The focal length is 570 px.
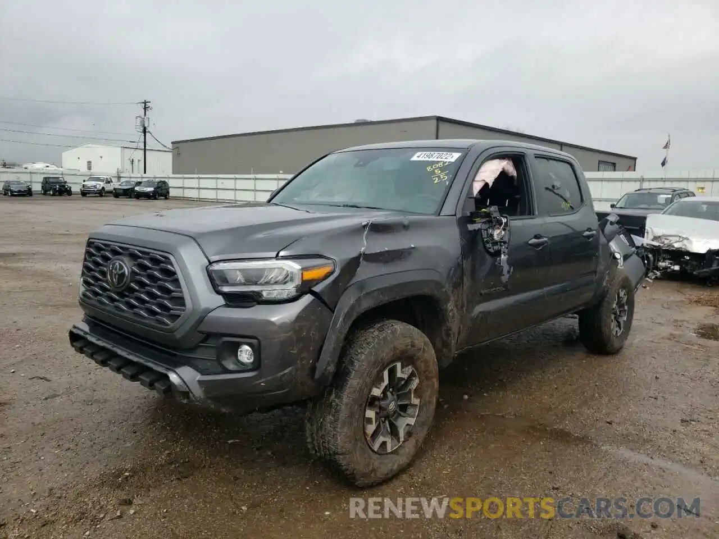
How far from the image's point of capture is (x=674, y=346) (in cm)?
605

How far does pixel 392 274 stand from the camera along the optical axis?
9.91ft

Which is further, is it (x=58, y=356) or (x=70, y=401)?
(x=58, y=356)

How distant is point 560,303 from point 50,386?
4.02 m

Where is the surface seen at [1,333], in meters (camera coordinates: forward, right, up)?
(5.66, -3.58, -0.64)

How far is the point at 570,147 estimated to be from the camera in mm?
49781

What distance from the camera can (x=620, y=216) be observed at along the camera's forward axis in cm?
1184

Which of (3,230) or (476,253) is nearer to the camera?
(476,253)

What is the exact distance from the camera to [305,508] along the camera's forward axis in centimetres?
288

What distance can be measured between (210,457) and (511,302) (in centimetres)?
220

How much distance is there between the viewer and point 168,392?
267 cm

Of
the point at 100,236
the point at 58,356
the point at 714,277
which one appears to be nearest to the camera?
the point at 100,236

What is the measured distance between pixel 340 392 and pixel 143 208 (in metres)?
28.6

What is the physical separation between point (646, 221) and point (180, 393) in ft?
33.3

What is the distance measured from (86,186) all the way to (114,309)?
47111 mm

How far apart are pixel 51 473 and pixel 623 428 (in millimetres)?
3620

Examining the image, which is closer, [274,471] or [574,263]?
[274,471]

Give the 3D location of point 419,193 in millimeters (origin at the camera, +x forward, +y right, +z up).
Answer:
(3725, 397, 496)

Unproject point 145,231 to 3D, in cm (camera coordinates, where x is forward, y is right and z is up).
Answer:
(299, -113, 20)

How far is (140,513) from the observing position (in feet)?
9.09

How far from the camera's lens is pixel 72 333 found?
335 cm

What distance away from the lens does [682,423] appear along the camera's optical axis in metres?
4.04

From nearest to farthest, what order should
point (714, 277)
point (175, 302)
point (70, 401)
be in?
point (175, 302)
point (70, 401)
point (714, 277)
